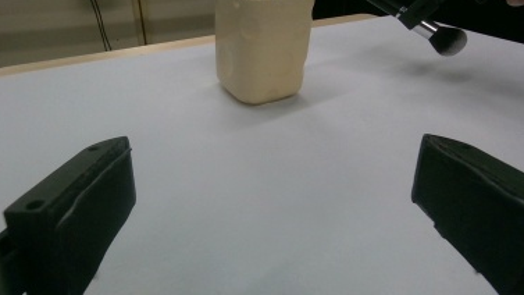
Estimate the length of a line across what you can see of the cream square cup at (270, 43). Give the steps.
Physical size ≈ 9.4 cm
Opposite edges: (216, 43), (307, 43)
Size in the image = 307 − 216 = 91 px
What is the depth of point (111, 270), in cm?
16.8
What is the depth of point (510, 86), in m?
0.383
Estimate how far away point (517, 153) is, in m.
0.267
